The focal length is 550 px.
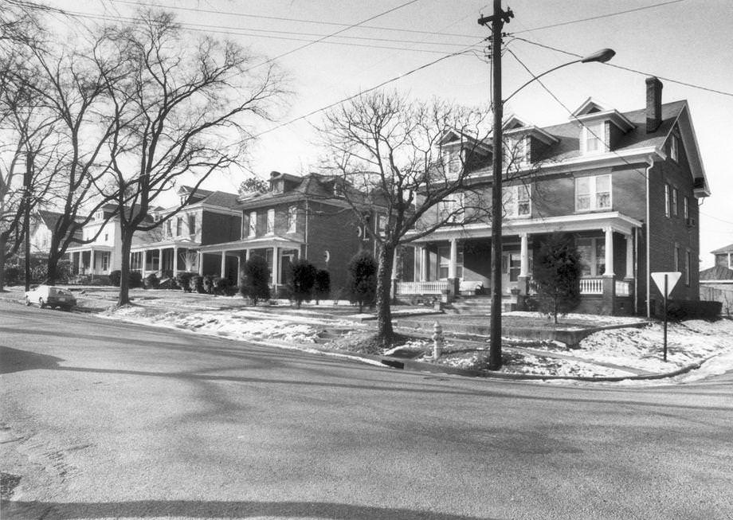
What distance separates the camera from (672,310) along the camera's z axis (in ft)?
78.0

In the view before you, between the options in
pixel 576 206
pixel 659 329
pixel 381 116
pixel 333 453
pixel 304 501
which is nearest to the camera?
pixel 304 501

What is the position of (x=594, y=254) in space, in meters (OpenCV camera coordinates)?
(10.73, -0.26, 25.80)

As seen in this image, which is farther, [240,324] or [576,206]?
[576,206]

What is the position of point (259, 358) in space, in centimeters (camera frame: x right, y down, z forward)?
(-226, 209, 1159)

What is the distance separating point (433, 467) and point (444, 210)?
13360mm

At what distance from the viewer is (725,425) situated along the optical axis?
6.60 meters

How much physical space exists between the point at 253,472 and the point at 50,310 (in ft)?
88.3

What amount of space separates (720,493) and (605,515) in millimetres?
1164

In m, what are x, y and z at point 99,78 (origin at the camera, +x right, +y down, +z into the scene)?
(-13.07, -8.91, 26.92)

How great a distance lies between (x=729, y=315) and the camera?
97.5 feet

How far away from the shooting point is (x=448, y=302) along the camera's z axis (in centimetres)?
2627

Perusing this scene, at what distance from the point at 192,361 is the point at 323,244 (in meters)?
27.3

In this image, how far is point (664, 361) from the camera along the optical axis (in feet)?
49.0

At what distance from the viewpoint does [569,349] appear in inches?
617

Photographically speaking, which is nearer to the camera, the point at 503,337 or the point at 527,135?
the point at 503,337

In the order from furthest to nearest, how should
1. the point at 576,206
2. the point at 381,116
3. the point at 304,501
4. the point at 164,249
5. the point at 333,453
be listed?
the point at 164,249, the point at 576,206, the point at 381,116, the point at 333,453, the point at 304,501

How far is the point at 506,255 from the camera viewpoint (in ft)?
94.8

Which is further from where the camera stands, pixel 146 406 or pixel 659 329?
pixel 659 329

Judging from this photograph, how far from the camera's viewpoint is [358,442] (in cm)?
532

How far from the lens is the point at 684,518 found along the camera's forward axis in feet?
12.3

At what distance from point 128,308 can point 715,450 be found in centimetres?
2630

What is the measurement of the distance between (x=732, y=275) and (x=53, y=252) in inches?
2349
